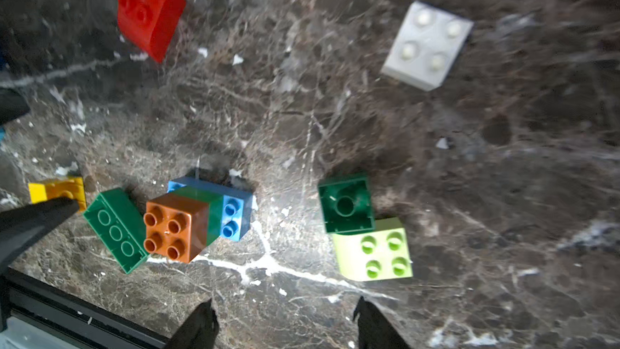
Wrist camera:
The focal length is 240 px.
Would the dark green brick located at <347, 203> remain out ahead of the end effector after it moves 5 centimetres forward?
A. Yes B. No
A. Yes
State the lateral offset of the light green brick located at <375, 249> with respect to the gripper tips.
A. right 5.8 centimetres B. left 5.8 centimetres
A. right 5.8 centimetres
sideways move needed to align with the dark green brick located at <347, 203>?
A. right 4.0 centimetres B. left 4.0 centimetres
A. right 4.0 centimetres
Along the gripper's pointing direction, would the light green brick located at <375, 249> lie beyond a 4 centimetres advance?
A. Yes B. No
A. Yes
